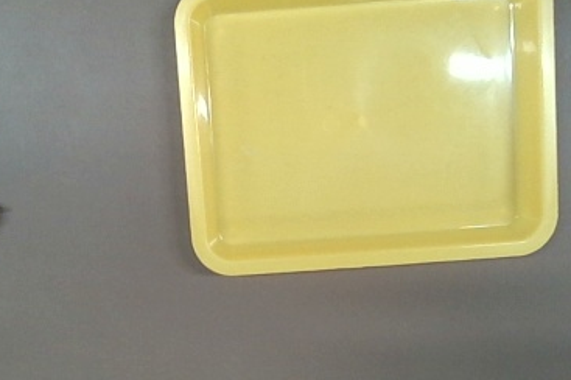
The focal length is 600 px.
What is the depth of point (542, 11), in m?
0.528
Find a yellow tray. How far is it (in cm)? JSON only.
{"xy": [369, 108], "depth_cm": 56.2}
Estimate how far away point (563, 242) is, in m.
0.568
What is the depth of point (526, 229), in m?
0.552
